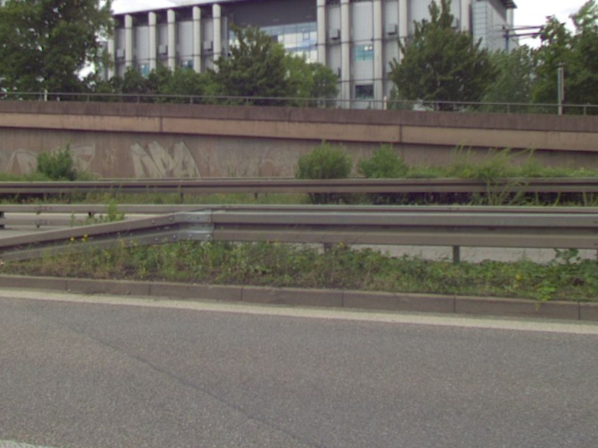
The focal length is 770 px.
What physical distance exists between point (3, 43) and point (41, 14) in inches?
115

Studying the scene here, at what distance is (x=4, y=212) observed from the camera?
67.4 feet

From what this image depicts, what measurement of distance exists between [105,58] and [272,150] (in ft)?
81.2

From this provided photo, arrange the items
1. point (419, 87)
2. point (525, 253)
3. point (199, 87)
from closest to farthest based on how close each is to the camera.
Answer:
point (525, 253), point (419, 87), point (199, 87)

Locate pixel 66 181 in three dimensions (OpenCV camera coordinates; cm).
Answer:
(-655, -115, 2094)

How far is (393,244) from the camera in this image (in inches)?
305

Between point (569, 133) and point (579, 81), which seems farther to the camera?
point (579, 81)

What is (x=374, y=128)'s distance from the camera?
29584 mm

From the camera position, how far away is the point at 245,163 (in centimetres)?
3145

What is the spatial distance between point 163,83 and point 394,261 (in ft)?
155

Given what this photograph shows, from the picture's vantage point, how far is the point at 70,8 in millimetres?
45612

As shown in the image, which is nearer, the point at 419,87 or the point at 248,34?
the point at 419,87

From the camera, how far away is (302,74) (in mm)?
52459

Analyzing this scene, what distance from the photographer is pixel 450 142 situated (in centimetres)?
2891

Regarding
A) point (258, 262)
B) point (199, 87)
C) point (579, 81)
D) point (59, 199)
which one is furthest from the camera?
point (199, 87)

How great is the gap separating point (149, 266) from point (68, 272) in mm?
971

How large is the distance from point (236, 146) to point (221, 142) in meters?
0.66

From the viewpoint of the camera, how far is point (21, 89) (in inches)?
2171

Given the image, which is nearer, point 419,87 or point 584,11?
point 419,87

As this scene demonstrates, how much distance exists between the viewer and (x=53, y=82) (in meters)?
46.7

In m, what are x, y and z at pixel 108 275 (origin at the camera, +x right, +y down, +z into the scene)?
(-2.08, 0.55, 8.28)

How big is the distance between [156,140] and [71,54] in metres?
16.0

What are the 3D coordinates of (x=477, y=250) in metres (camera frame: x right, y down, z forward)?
(1.66, 0.23, 7.52)
